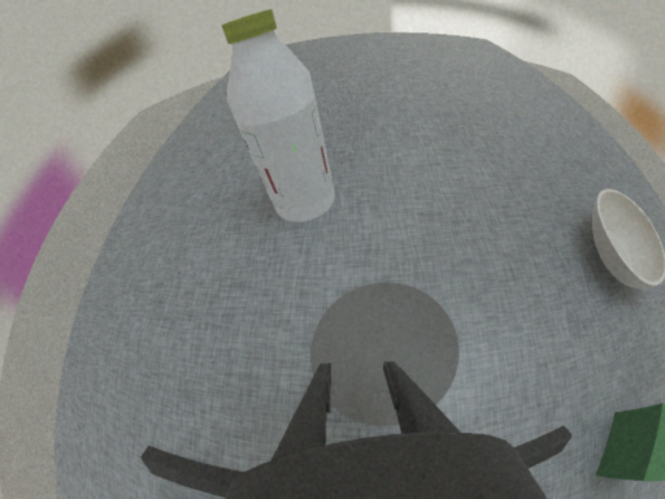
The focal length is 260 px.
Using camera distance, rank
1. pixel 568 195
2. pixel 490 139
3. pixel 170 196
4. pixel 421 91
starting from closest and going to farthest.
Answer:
1. pixel 568 195
2. pixel 490 139
3. pixel 170 196
4. pixel 421 91

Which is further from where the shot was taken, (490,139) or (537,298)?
(490,139)

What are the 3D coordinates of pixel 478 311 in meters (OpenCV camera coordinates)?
(0.097, 0.041, 0.151)

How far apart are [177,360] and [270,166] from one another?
15.9cm

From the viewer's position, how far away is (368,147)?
258 millimetres

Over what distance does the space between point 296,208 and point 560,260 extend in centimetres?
22.2

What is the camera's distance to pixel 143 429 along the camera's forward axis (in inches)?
5.11

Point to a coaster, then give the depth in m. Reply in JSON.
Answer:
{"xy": [383, 335], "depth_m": 0.150}

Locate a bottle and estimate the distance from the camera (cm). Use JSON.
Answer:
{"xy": [278, 117], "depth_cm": 13.5}

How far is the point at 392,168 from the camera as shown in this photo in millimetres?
235

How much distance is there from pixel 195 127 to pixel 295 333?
15.64 inches

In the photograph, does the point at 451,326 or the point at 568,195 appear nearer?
the point at 451,326

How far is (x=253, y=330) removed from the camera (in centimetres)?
16.8

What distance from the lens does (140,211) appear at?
271 mm

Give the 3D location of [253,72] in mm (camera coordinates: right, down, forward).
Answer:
(-43, -96, 115)

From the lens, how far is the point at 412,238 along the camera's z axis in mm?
190

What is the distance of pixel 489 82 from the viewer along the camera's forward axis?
13.34 inches

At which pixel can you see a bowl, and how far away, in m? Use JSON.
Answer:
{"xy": [620, 235], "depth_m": 0.146}

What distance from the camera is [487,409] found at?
116 mm

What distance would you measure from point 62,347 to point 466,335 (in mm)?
2581
